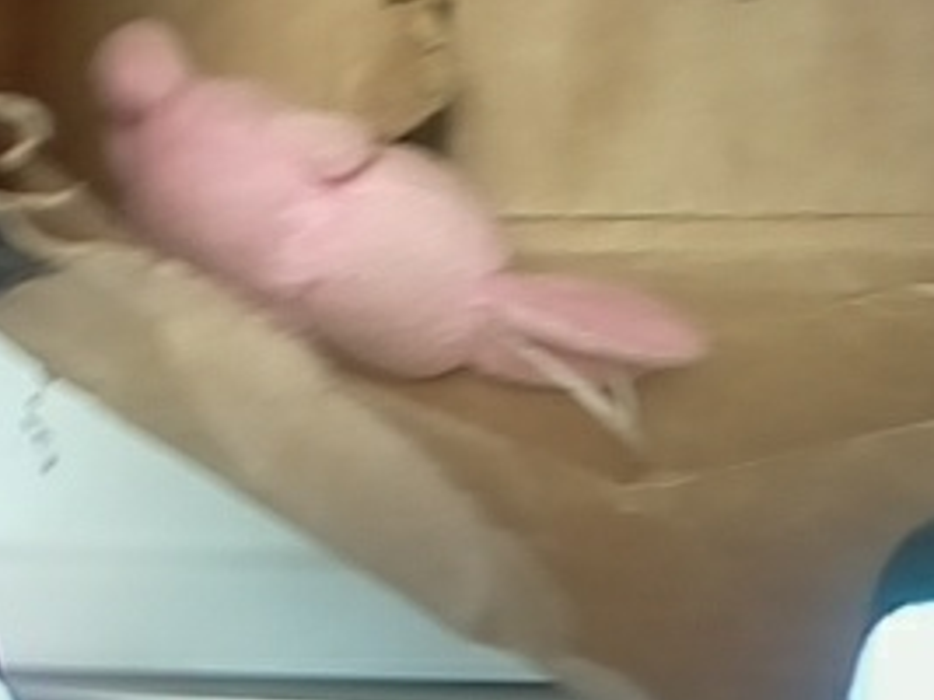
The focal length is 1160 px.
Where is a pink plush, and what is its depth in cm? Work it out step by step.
Pixel: (372, 246)
Opposite edges: (106, 116), (625, 375)
Size in pixels = √((625 − 106)² + (375 − 116)²) = 580 px
Actual size ≈ 9.6 cm
Depth = focal length × actual size / size in pixels = 1160 × 9.6 / 580 = 19.2 cm
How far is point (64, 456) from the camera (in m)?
0.244
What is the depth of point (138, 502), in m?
0.244
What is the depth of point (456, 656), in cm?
24.2
